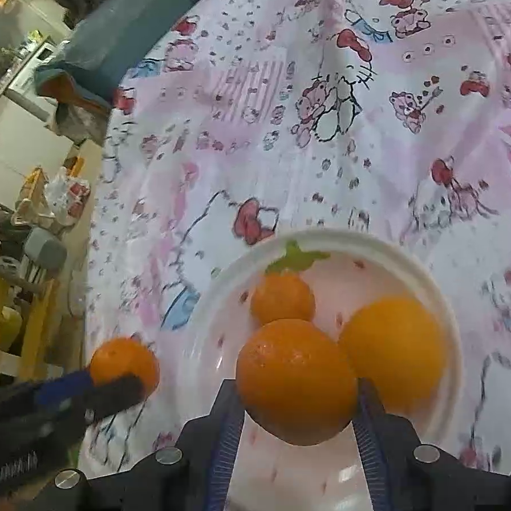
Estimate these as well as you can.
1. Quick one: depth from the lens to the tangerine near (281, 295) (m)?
The camera is separated from the tangerine near (281, 295) by 0.232 meters.
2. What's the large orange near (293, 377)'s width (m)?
In reality, the large orange near (293, 377) is 0.041 meters wide.
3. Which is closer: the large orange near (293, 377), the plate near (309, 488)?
Measured from the camera, the closer of the large orange near (293, 377) and the plate near (309, 488) is the large orange.
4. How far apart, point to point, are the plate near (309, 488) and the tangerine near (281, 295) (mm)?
Measured in 3D, the distance from the plate near (309, 488) to the tangerine near (281, 295) is 128 millimeters.
